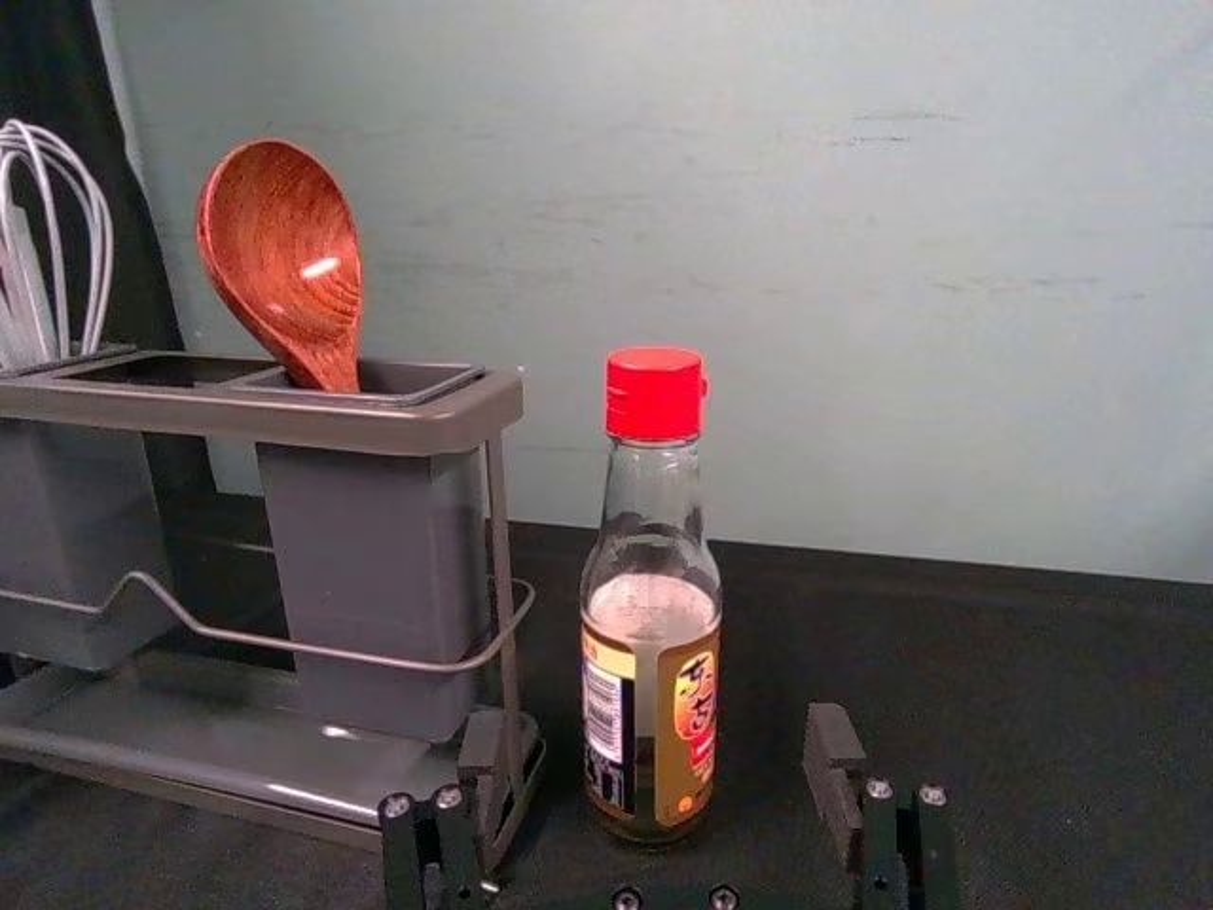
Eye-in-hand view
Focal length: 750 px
The physical width of the cap comes out to 3 cm.
Looking at the wooden spoon and the cap, the one further back is the wooden spoon.
